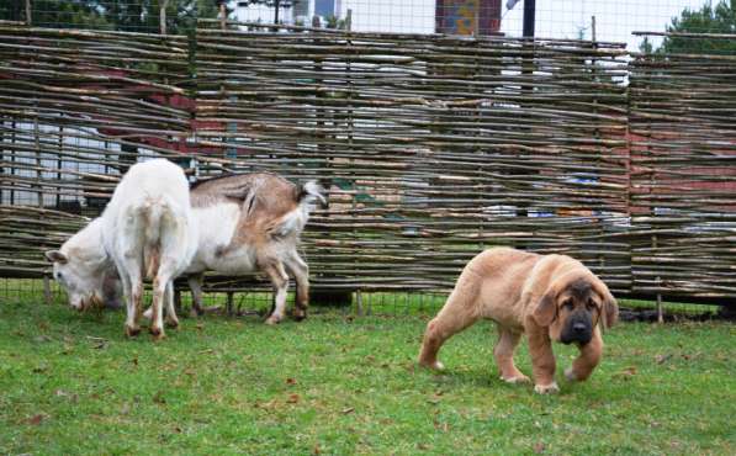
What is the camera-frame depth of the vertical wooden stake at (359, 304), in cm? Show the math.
Edge pixels: (358, 290), (359, 315)
Real size across the view ~ 25.1 cm
Size in pixels = sqrt((359 - 358)**2 + (315 - 290)**2) = 25 px
Focal length ~ 1100 px
Depth = focal length * real size / size in pixels = 1100 * 25.1 / 25 = 1104.4 cm
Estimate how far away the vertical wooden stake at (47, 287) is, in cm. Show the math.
Edge pixels: (46, 274), (47, 303)
Real size across the view ~ 28.6 cm
Size in pixels = sqrt((47 - 46)**2 + (303 - 274)**2) = 29 px
Depth = focal length * real size / size in pixels = 1100 * 28.6 / 29 = 1084.8 cm
